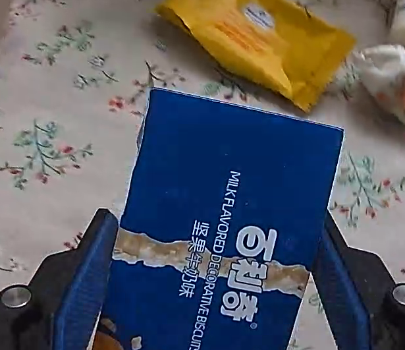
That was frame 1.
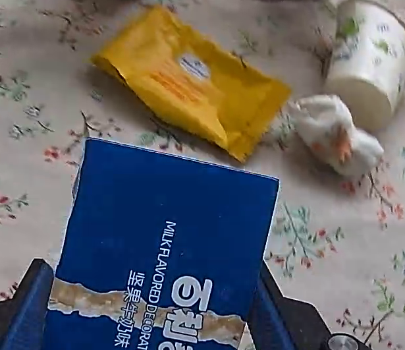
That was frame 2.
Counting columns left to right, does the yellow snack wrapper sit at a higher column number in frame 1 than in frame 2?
yes
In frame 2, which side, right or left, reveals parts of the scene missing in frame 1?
right
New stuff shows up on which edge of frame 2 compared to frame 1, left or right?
right
